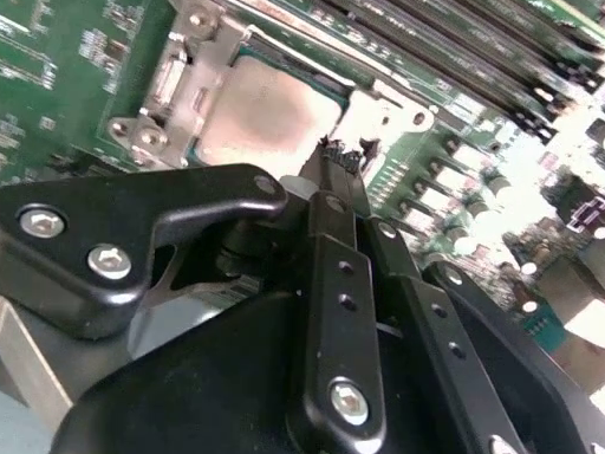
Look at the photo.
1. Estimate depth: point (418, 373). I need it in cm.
Depth: 8.3 centimetres.
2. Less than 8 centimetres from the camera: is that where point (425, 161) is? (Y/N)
N
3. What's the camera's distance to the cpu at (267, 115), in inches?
Close to 6.3 inches.
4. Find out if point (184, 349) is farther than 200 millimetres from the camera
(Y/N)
N
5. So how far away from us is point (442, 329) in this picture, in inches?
The camera is 3.5 inches from point (442, 329).
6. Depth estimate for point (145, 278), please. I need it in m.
It's about 0.074 metres away.
